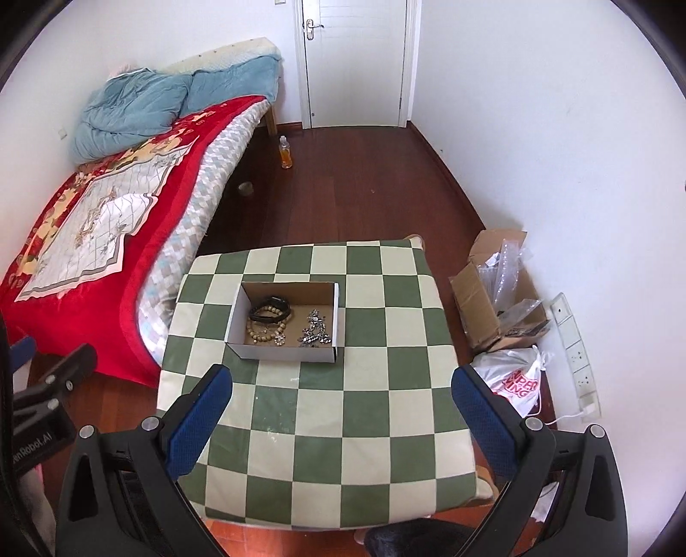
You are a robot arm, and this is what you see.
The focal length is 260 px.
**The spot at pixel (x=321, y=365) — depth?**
Roughly 17.1 inches.

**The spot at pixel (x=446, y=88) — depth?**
Roughly 46.8 inches.

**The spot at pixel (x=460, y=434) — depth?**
Roughly 14.0 inches.

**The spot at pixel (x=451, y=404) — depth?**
Roughly 15.3 inches.

